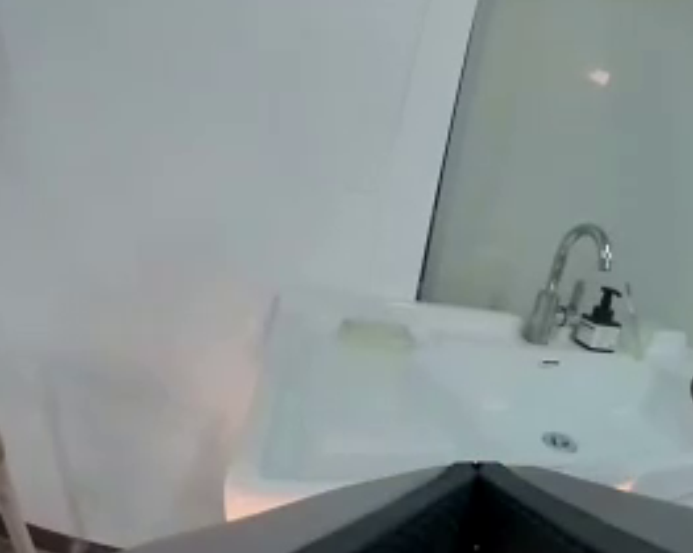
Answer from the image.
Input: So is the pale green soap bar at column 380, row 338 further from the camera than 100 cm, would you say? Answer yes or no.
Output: no
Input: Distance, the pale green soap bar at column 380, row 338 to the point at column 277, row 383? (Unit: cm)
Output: About 25.8 cm, straight-line.
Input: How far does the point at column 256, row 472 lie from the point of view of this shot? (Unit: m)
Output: 0.305 m or so.
